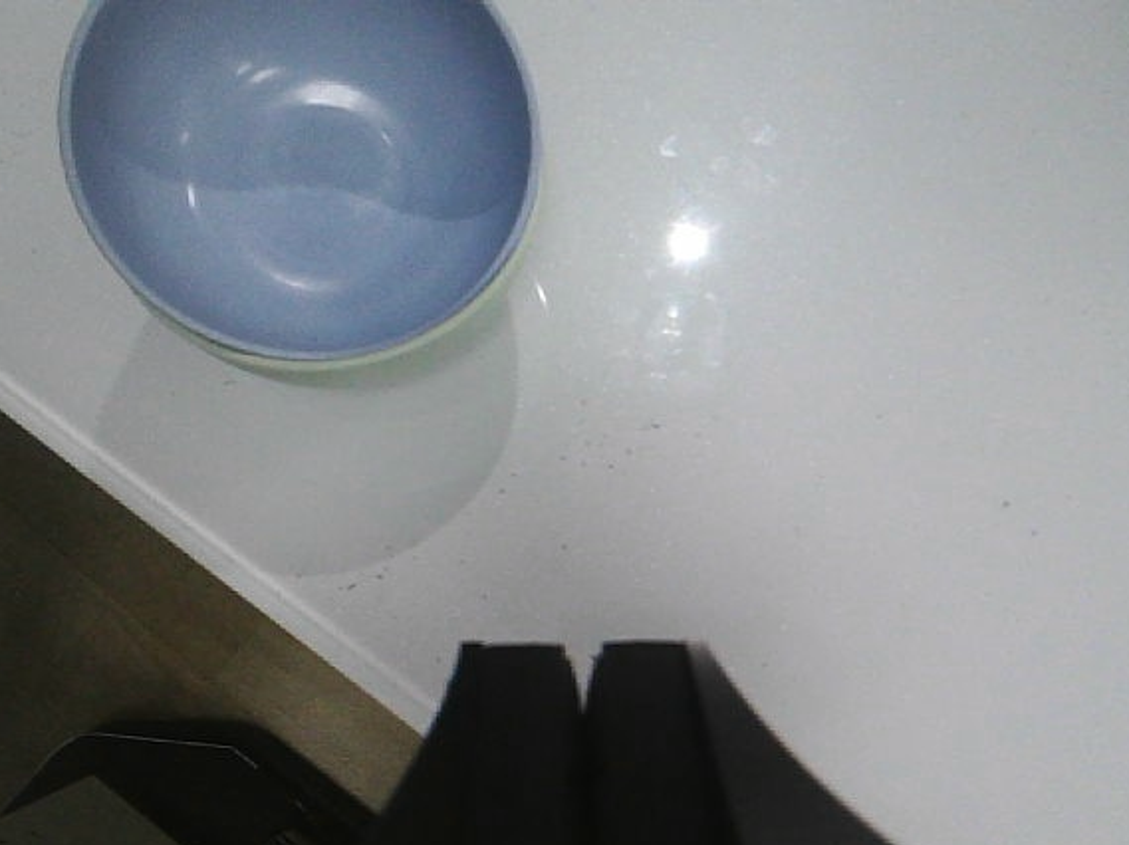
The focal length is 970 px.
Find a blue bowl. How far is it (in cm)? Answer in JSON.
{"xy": [304, 173], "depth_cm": 34.5}
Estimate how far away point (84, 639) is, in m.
1.020
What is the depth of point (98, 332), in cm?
34.5
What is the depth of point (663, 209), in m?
0.364
